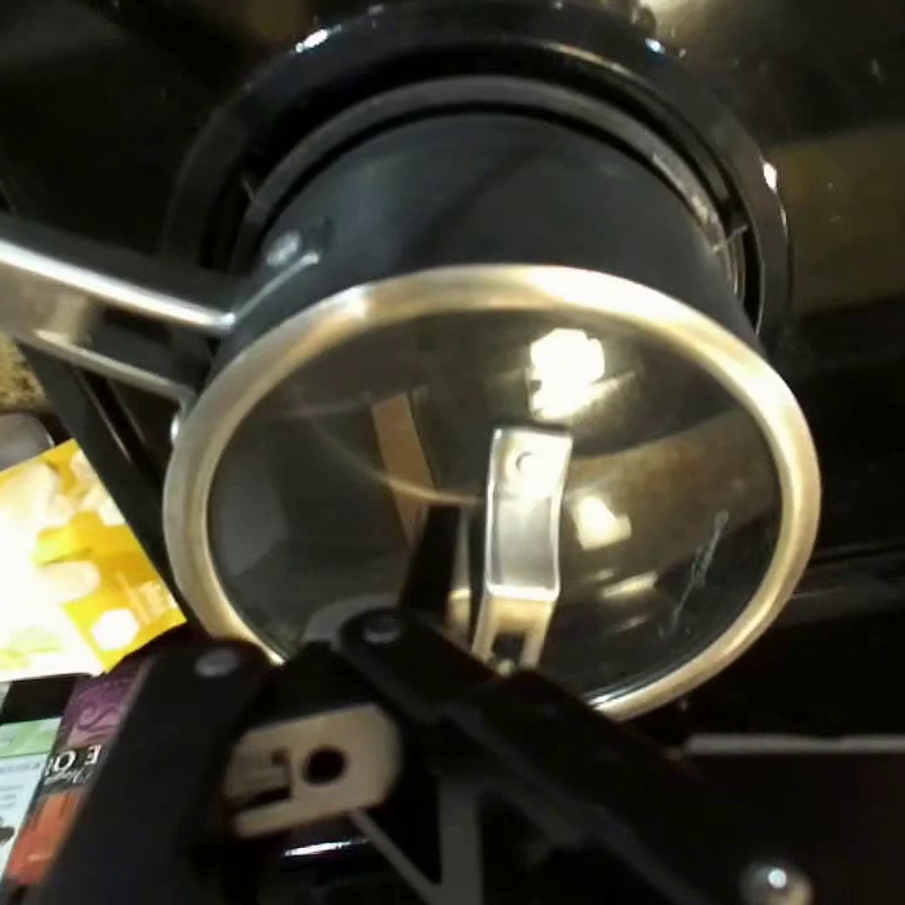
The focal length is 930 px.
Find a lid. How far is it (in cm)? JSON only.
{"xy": [524, 425], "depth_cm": 22.3}
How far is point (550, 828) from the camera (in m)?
0.08
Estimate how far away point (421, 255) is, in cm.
21.2
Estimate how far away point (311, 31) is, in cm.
28.8
